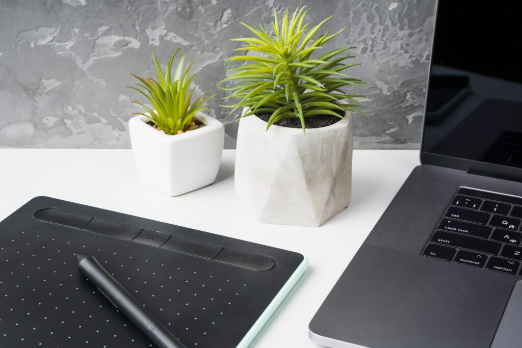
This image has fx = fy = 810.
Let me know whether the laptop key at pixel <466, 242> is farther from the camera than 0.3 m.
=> yes
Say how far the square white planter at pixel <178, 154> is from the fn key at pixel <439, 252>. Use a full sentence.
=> The direct distance between the square white planter at pixel <178, 154> and the fn key at pixel <439, 252> works out to 0.182 m.
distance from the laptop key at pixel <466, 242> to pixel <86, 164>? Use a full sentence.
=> The distance of the laptop key at pixel <466, 242> from pixel <86, 164> is about 0.289 m.
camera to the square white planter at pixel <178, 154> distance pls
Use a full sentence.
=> Along the camera's viewing axis, the square white planter at pixel <178, 154> is 0.540 m out.
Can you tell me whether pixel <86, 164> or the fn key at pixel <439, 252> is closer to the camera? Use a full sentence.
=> Of the two, pixel <86, 164> and the fn key at pixel <439, 252>, the one nearest the camera is the fn key at pixel <439, 252>.
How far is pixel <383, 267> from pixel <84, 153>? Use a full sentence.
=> Taking depth into account, pixel <383, 267> and pixel <84, 153> are 0.272 m apart.
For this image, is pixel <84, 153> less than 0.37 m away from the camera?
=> no
